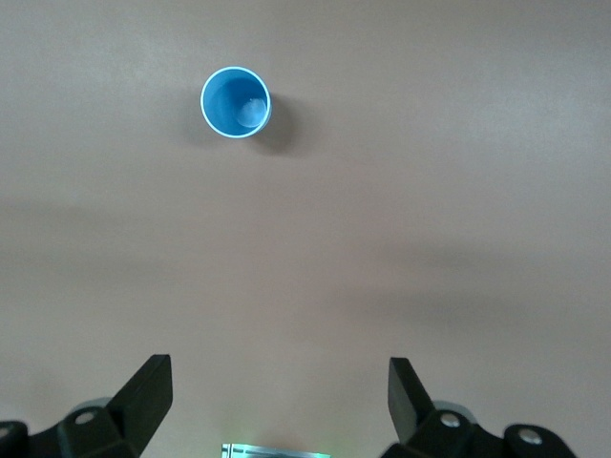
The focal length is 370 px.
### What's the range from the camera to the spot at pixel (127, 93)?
51.1 centimetres, roughly.

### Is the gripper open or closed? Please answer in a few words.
The gripper is open.

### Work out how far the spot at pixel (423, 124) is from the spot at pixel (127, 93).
Close to 41.6 centimetres.

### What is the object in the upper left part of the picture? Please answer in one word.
Cup

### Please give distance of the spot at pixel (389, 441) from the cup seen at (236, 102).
approx 60.6 centimetres

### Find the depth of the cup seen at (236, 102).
Depth: 50.8 centimetres.

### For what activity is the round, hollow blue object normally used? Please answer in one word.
Drinking

